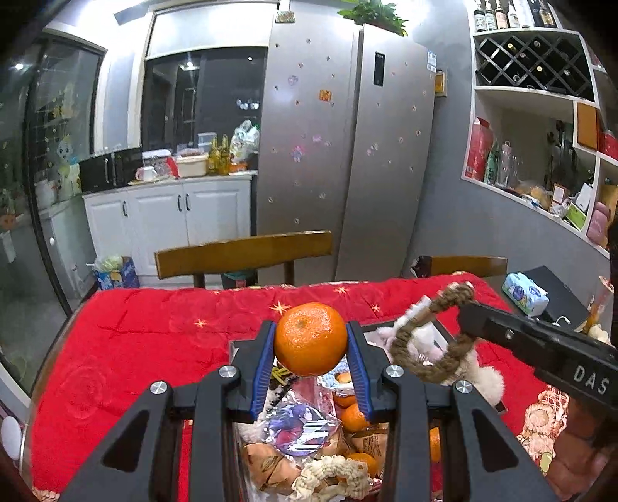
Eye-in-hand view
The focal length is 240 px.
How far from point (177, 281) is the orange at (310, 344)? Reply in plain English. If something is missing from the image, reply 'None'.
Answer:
Just about 161.7 centimetres.
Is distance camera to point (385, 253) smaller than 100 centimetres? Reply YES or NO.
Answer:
NO
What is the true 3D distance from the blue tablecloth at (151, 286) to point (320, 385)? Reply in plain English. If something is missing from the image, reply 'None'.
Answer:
None
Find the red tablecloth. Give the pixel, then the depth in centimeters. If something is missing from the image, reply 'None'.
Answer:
(128, 348), 26.2 centimetres
